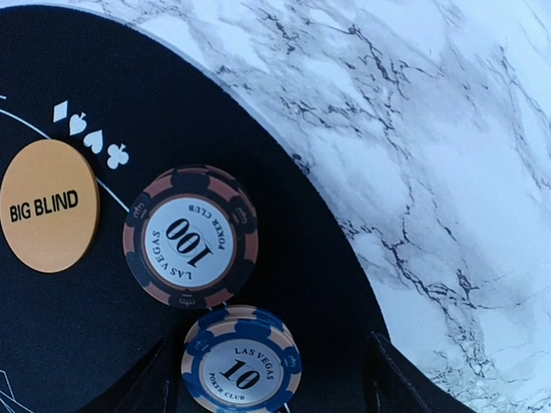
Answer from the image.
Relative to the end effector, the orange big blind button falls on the left.
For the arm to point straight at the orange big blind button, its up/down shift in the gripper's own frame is 5.4 centimeters up.
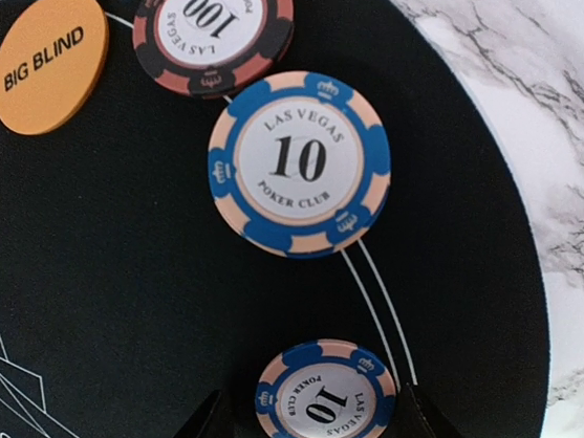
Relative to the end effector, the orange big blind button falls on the left.
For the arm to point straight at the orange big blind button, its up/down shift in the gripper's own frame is 9.8 centimeters up.
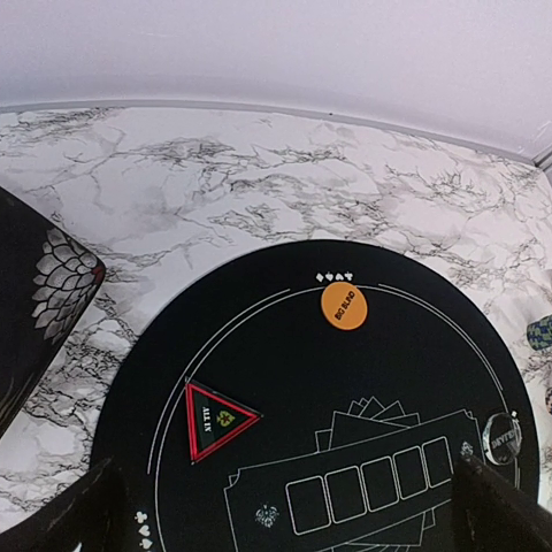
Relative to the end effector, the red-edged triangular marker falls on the left.
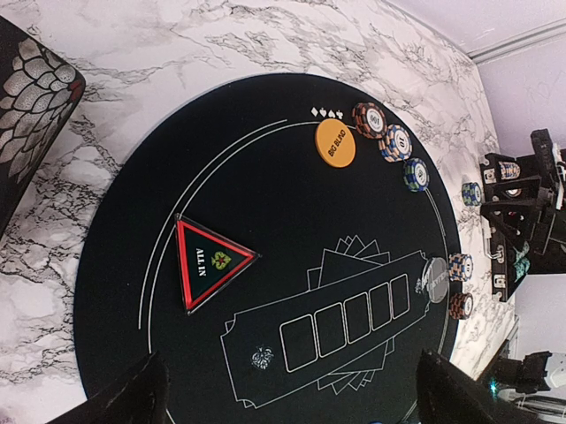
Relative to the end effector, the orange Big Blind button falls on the right.
